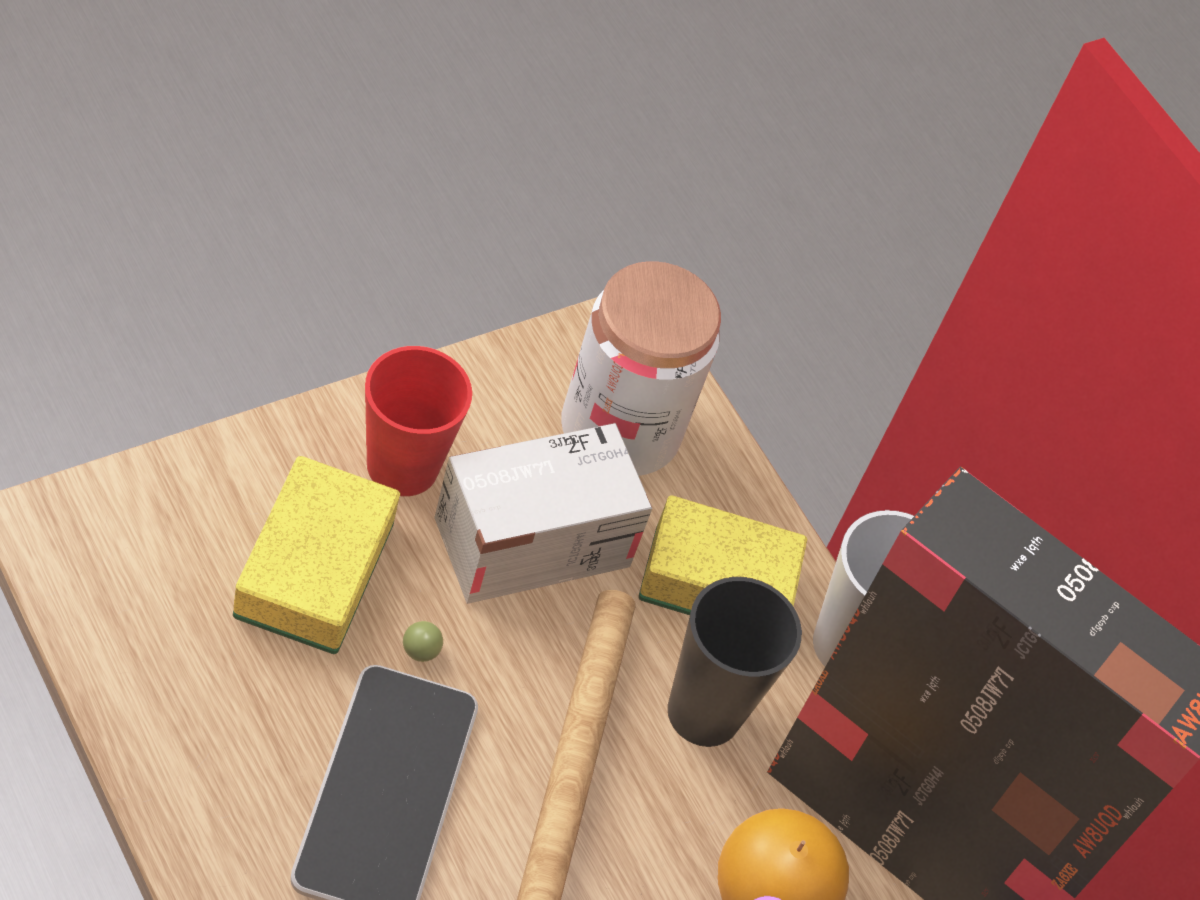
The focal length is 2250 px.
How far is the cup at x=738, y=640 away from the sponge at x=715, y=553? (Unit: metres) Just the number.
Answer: 0.07
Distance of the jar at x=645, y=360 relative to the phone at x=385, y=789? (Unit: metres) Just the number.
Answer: 0.31
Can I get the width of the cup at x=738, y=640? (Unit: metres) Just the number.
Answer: 0.06
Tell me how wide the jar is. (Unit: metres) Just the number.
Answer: 0.08
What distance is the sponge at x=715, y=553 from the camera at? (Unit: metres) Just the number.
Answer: 1.44
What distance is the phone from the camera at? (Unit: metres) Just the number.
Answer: 1.34
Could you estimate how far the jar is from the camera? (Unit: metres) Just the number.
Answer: 1.40
